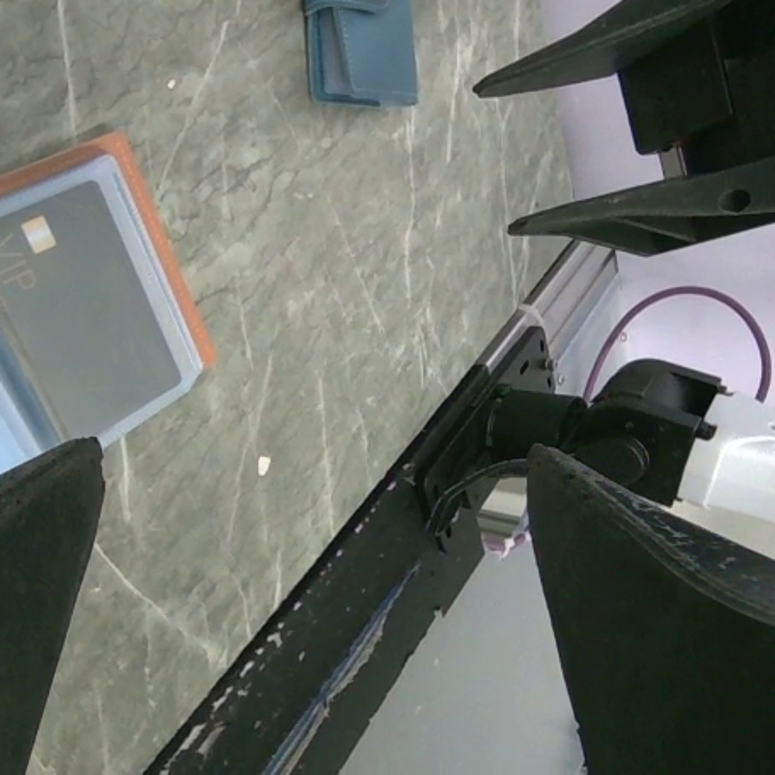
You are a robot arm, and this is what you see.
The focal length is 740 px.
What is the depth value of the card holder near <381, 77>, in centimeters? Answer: 38.2 cm
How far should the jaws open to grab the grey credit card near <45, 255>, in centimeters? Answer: 5.2 cm
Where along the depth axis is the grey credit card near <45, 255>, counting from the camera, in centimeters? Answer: 25.3 cm
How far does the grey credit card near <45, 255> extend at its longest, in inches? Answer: 3.3 in
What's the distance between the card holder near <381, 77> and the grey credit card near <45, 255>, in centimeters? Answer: 21.1 cm
